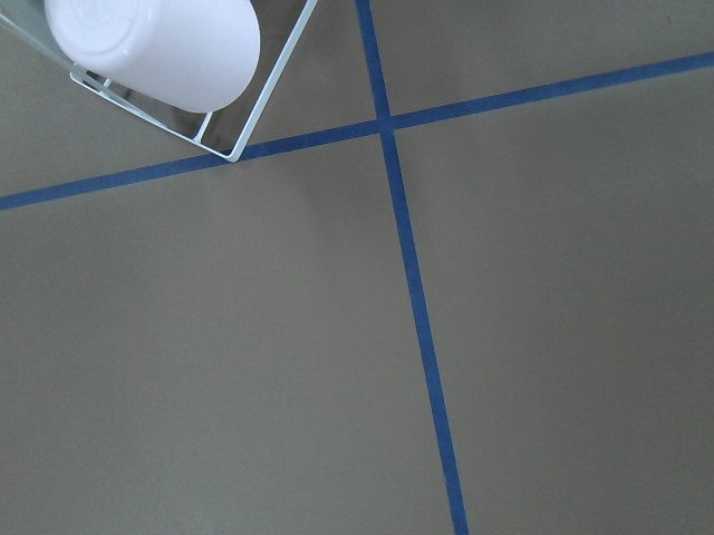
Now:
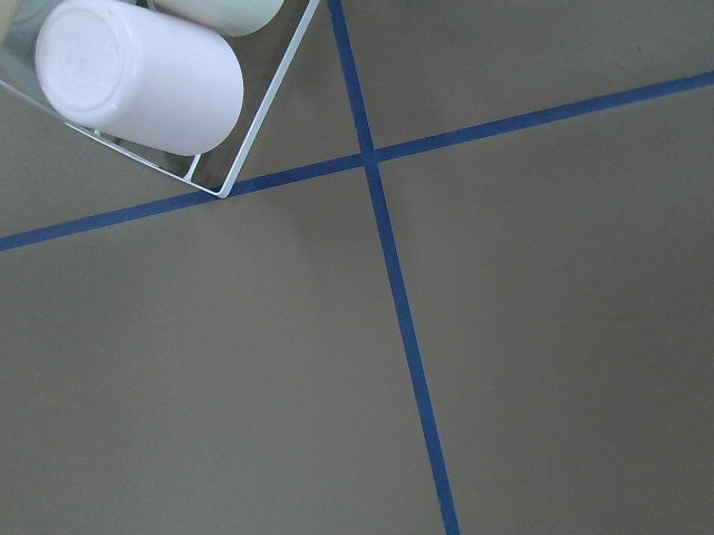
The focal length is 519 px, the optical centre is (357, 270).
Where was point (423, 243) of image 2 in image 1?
[438, 215]
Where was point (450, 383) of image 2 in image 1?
[460, 359]
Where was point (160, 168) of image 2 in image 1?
[168, 129]
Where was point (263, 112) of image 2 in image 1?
[278, 72]
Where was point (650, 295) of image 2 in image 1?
[669, 276]
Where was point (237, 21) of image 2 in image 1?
out of view
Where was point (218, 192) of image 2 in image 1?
[228, 155]
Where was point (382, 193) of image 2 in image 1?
[397, 162]
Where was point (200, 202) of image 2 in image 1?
[209, 165]
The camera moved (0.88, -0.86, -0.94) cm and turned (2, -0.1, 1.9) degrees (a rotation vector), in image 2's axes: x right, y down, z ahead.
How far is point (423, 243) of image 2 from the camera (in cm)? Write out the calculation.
In image 1: (438, 215)
Lens distortion: small
Without the rotation = (438, 215) rotated by (-2, 0.1, -1.9) degrees = (437, 231)
Parallax in x = 437 - 423 = 14 px
Pixels from centre = 437 - 357 = 80 px
Depth = (focal length * move right - pixels from centre * move ahead) / parallax = (519 * 0.88 - 80 * (-0.94)) / 14 = (456.72 - (-75.2)) / 14 = 531.92 / 14 = 38.0 cm
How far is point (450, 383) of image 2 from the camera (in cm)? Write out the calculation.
In image 1: (460, 359)
Lens distortion: small
Without the rotation = (460, 359) rotated by (-2, 0.1, -1.9) degrees = (465, 374)
Parallax in x = 465 - 450 = 15 px
Pixels from centre = 465 - 357 = 108 px
Depth = (focal length * move right - pixels from centre * move ahead) / parallax = (519 * 0.88 - 108 * (-0.94)) / 15 = (456.72 - (-101.52)) / 15 = 558.24 / 15 = 37.2 cm
